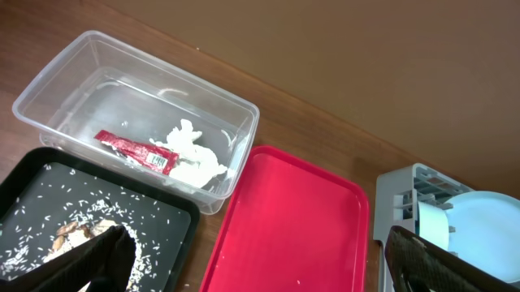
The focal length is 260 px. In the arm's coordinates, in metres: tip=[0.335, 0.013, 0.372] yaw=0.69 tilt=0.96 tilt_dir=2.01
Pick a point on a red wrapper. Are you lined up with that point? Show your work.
Red wrapper: pixel (154, 156)
Going straight down, the gripper lands at: (178, 266)
Offset right in the picture: about -0.064 m
Offset up in the picture: about 0.167 m
Picture right, in the arm's axes = (cos(yaw), sin(yaw)) = (cos(0.69), sin(0.69)) = (0.771, 0.637)
Picture up, in the arm's axes = (-sin(yaw), cos(yaw)) = (-0.637, 0.771)
Move = offset right * picture right + offset up * picture up = -0.064 * (0.771, 0.637) + 0.167 * (-0.637, 0.771) = (-0.156, 0.088) m
New position = tip + move = (0.335, 0.013) + (-0.156, 0.088) = (0.179, 0.101) m
Distance to move = sqrt((-0.156)^2 + 0.088^2) = 0.179 m
Lined up (within 0.02 m)? 0.179 >= 0.02, so no
